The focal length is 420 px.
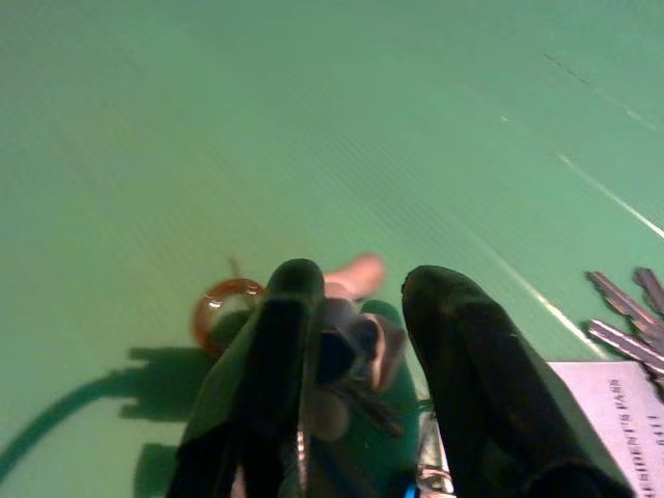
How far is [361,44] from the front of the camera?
7.78 inches

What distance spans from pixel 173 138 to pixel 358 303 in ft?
0.325

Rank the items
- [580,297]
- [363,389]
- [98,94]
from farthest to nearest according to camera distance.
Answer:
[98,94]
[580,297]
[363,389]

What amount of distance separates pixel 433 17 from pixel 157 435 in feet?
0.707

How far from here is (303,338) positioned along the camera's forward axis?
0.069 meters

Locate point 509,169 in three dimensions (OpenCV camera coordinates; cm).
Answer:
(7.0, -3.2, 16.9)

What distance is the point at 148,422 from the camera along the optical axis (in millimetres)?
120

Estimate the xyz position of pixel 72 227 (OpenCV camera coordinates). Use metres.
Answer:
(-0.092, -0.008, 0.147)

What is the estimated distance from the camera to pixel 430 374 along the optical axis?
0.085 meters

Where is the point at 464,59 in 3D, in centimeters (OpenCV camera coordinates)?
(6.0, -8.9, 19.7)

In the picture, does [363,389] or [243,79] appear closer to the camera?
[363,389]

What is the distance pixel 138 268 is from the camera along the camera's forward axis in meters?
0.141

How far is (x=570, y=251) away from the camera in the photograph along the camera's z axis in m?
0.153

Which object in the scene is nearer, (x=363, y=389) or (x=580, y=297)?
(x=363, y=389)

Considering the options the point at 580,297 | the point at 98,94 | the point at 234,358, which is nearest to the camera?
the point at 234,358

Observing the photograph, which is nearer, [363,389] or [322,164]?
[363,389]

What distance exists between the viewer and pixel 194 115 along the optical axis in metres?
0.172

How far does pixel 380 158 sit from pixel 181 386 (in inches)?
4.24

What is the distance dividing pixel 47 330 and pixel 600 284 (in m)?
0.182

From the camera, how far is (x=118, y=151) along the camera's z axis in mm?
163

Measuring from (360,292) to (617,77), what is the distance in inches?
6.63

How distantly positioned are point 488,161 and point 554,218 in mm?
34

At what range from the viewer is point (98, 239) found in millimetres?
145
